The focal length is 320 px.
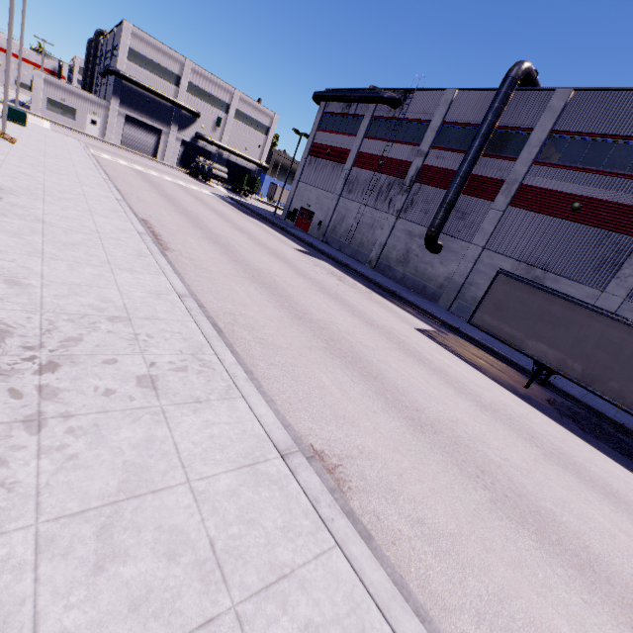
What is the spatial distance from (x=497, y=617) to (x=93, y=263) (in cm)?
957

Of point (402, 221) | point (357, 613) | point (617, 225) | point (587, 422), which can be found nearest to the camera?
point (357, 613)

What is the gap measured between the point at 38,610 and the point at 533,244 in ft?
80.0

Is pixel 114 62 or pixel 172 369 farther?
pixel 114 62

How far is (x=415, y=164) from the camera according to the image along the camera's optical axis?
86.0ft

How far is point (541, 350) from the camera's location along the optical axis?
12.9 m

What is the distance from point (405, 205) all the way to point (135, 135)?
44.5 metres

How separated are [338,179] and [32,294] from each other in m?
31.8

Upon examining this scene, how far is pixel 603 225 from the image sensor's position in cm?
1747

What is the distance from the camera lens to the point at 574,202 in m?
18.5

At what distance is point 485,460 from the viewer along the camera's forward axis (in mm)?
6801

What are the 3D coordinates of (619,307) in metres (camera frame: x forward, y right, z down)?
(16.73, 16.03, -0.50)

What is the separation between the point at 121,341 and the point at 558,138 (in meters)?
25.6

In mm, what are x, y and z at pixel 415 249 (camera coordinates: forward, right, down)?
(25859, 8121, -5455)

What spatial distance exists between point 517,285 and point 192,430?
47.2 ft

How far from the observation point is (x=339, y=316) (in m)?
12.3

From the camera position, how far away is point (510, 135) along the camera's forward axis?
2138 cm

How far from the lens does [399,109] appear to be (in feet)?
92.2

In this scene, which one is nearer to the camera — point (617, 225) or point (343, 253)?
point (617, 225)

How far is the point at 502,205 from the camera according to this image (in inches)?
831

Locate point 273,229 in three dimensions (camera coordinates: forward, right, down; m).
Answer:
(28.73, -3.91, -7.86)

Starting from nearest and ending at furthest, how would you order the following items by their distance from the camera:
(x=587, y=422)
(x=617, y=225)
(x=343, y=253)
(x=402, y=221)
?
(x=587, y=422) → (x=617, y=225) → (x=402, y=221) → (x=343, y=253)

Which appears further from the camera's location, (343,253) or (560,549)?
(343,253)
